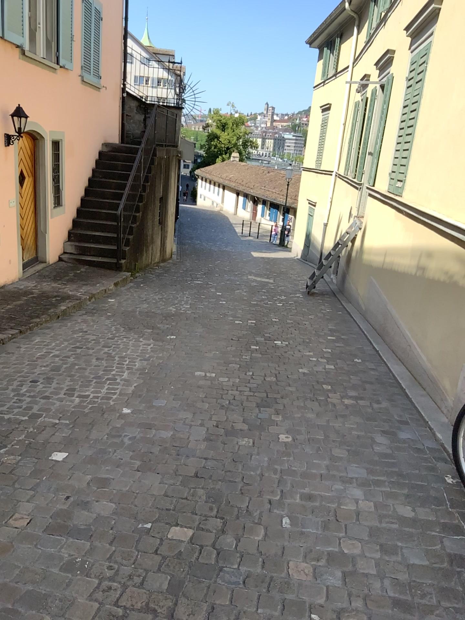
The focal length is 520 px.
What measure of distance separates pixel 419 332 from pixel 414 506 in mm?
2136

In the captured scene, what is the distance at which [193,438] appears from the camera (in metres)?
3.14

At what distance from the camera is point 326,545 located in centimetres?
224

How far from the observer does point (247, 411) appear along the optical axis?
3580 millimetres

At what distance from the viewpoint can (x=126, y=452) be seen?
9.55 feet

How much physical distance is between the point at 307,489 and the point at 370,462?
1.67ft

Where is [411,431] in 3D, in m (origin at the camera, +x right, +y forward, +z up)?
(1.17, 3.41, -0.81)

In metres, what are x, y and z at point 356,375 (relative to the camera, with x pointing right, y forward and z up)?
(1.07, 4.53, -0.59)

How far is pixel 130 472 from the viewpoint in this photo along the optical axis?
2713 millimetres

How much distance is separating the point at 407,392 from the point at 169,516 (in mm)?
2442

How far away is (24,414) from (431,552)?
2.47 metres

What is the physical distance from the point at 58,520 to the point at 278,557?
3.22ft

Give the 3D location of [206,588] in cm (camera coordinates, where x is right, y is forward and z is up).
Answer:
(-10, 196, -106)

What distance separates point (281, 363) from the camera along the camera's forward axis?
186 inches

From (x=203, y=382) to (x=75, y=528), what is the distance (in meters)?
1.95

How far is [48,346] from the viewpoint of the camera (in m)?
4.79

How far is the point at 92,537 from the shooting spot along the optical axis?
7.22ft

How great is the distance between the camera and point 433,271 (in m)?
4.56
